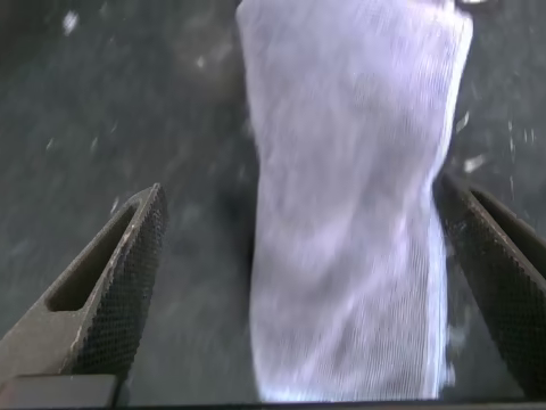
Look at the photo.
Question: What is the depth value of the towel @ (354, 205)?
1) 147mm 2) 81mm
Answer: 1

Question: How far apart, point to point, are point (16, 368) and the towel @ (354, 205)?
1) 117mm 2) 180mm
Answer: 1

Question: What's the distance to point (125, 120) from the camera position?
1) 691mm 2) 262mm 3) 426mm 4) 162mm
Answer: 4

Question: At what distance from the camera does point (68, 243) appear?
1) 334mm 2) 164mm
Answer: 2

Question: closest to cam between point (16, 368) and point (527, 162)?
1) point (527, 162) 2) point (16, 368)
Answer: 2

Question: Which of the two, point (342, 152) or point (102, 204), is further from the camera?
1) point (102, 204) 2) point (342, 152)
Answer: 1

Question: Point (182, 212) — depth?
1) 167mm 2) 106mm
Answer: 1

